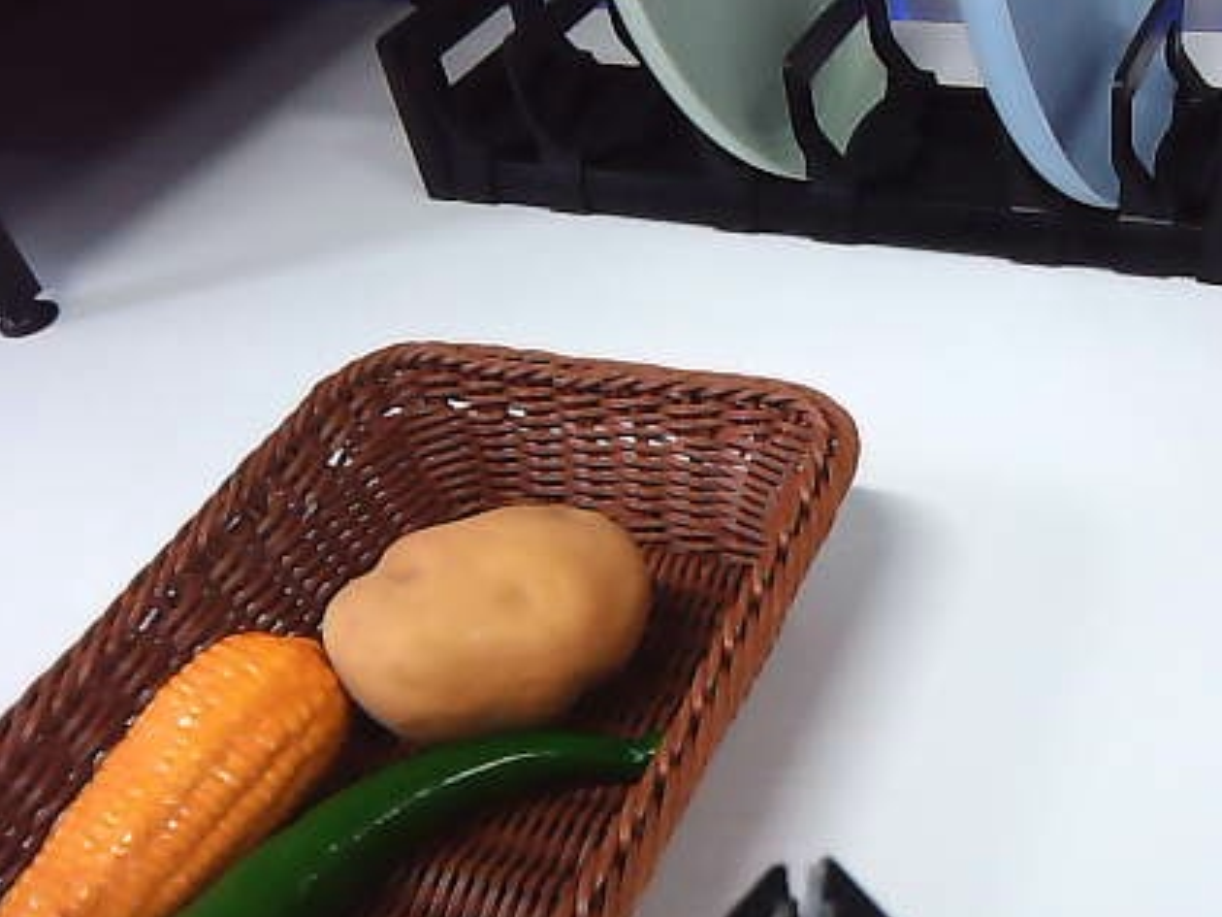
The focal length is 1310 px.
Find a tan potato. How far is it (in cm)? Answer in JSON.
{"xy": [490, 618], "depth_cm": 35.5}
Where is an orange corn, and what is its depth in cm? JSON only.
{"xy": [152, 836], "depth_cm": 33.4}
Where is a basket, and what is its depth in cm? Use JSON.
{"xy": [562, 912], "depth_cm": 29.2}
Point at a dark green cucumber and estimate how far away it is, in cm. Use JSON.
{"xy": [318, 880], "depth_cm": 33.5}
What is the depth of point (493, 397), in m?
0.456
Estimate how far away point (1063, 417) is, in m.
0.501
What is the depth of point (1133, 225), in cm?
54.7
